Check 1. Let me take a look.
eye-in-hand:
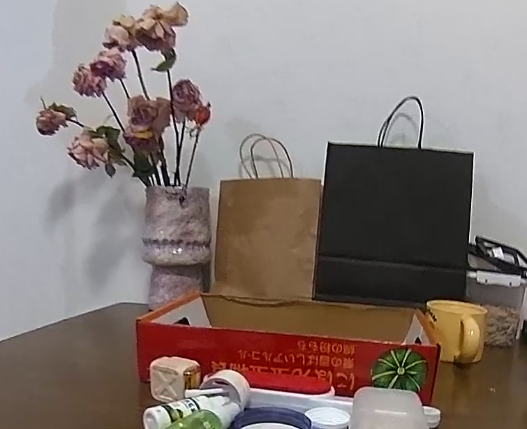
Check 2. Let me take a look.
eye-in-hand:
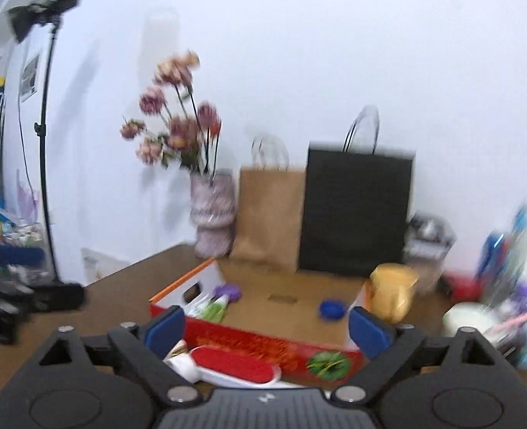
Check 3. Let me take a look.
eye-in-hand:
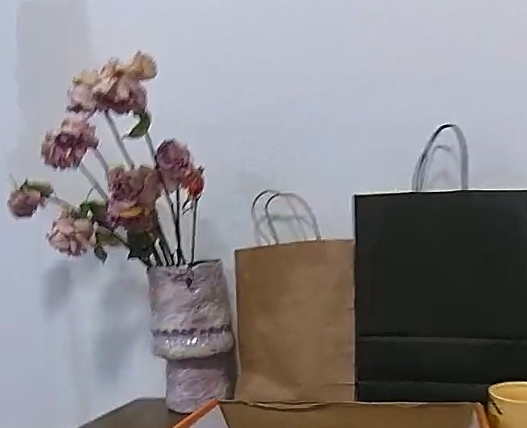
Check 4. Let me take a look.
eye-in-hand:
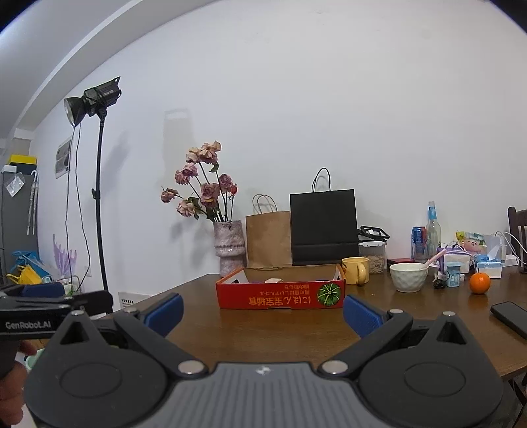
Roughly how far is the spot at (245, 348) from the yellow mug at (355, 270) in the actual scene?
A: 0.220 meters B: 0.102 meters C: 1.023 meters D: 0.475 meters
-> D: 0.475 meters
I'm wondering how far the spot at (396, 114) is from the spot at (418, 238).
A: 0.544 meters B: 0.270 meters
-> A: 0.544 meters
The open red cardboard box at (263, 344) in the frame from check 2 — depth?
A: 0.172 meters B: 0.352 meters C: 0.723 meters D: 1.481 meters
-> B: 0.352 meters
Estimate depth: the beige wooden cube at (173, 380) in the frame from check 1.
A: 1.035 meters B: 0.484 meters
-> B: 0.484 meters
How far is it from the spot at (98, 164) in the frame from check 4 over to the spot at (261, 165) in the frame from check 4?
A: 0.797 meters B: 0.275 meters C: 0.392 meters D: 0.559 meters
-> A: 0.797 meters
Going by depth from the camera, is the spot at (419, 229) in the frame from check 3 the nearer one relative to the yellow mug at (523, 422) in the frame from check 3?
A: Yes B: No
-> B: No
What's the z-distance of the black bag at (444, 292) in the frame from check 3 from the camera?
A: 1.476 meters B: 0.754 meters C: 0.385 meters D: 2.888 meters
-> B: 0.754 meters
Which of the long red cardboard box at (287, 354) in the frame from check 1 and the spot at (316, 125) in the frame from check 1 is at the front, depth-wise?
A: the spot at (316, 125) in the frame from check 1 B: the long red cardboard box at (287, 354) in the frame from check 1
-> B: the long red cardboard box at (287, 354) in the frame from check 1
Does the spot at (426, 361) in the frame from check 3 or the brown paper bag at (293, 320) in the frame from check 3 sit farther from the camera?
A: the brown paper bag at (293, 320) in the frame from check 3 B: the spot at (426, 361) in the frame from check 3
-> A: the brown paper bag at (293, 320) in the frame from check 3
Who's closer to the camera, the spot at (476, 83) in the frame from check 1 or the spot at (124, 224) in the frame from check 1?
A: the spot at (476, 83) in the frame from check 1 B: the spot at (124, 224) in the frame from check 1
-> A: the spot at (476, 83) in the frame from check 1
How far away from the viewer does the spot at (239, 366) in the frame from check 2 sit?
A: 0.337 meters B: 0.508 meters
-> A: 0.337 meters
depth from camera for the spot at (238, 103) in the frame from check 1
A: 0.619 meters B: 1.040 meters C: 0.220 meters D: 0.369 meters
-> B: 1.040 meters
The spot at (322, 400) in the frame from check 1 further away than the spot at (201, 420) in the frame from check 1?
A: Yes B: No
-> A: Yes
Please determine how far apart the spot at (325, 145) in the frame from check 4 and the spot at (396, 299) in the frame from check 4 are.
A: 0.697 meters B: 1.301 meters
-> A: 0.697 meters
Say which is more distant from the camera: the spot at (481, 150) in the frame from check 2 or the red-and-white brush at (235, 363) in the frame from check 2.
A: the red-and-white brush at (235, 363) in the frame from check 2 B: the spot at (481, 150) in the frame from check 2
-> B: the spot at (481, 150) in the frame from check 2
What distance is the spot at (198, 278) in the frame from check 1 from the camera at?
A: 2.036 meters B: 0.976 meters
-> B: 0.976 meters
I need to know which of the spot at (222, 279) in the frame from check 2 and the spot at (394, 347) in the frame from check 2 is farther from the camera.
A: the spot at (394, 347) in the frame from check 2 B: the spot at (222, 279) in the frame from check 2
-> B: the spot at (222, 279) in the frame from check 2
